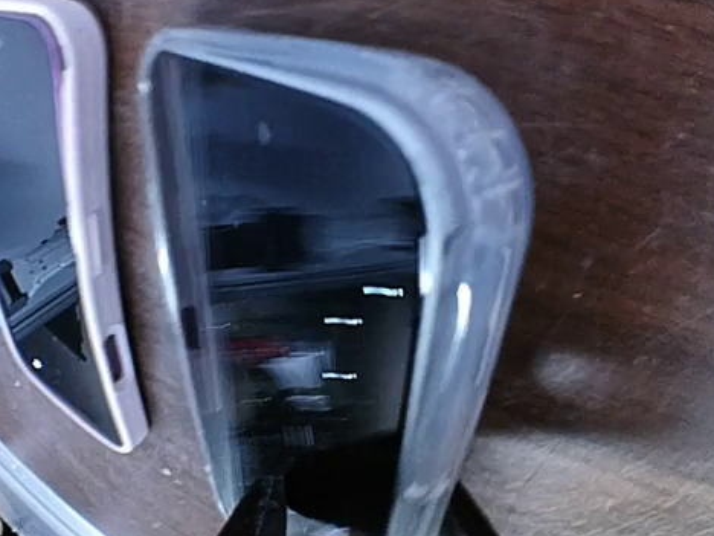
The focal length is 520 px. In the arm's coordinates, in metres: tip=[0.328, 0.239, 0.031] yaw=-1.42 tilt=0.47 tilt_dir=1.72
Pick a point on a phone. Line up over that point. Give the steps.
Phone: pixel (23, 129)
Spot straight below the gripper: (356, 498)
Offset right in the picture ≈ -0.093 m
Offset up in the picture ≈ 0.066 m
Picture right, in the arm's axes = (cos(yaw), sin(yaw)) = (cos(-1.42), sin(-1.42)) = (0.150, -0.989)
Picture up, in the arm's axes = (-sin(yaw), cos(yaw)) = (0.989, 0.150)
Move = offset right * picture right + offset up * picture up = -0.093 * (0.150, -0.989) + 0.066 * (0.989, 0.150) = (0.051, 0.102) m
Goal = tip + move = (0.328, 0.239) + (0.051, 0.102) = (0.379, 0.341) m
Distance to move = sqrt(0.051^2 + 0.102^2) = 0.114 m
Lined up already (within 0.02 m)? 0.114 >= 0.02, so no
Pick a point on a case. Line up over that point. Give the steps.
Case: pixel (453, 132)
Spot straight below the gripper: (356, 498)
Offset right in the picture ≈ 0.012 m
Offset up in the picture ≈ 0.072 m
Picture right, in the arm's axes = (cos(yaw), sin(yaw)) = (cos(-1.42), sin(-1.42)) = (0.150, -0.989)
Picture up, in the arm's axes = (-sin(yaw), cos(yaw)) = (0.989, 0.150)
Move = offset right * picture right + offset up * picture up = 0.012 * (0.150, -0.989) + 0.072 * (0.989, 0.150) = (0.073, -0.001) m
Goal = tip + move = (0.328, 0.239) + (0.073, -0.001) = (0.401, 0.238) m
Distance to move = sqrt(0.073^2 + (-0.001)^2) = 0.073 m
Lined up already (within 0.02 m)? 0.073 >= 0.02, so no
